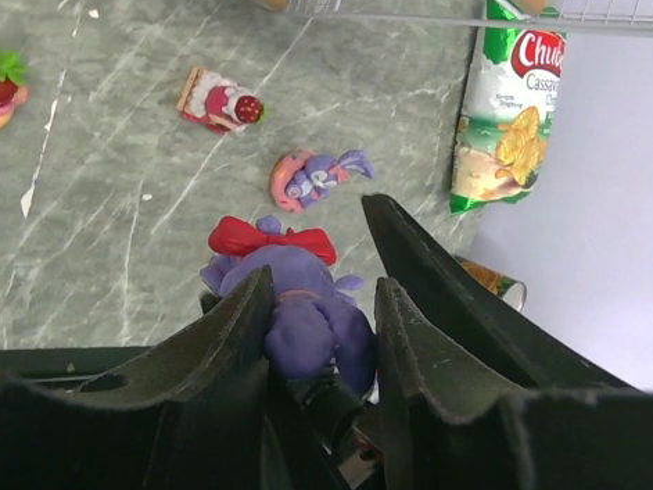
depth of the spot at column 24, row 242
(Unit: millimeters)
400 mm
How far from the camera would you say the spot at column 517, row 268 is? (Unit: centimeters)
80.3 cm
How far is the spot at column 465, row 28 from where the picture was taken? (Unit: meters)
0.636 m
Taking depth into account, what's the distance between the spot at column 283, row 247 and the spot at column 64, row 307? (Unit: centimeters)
32.9 cm
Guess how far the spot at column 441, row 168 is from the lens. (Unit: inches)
27.4 in
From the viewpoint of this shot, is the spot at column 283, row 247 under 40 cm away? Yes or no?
yes
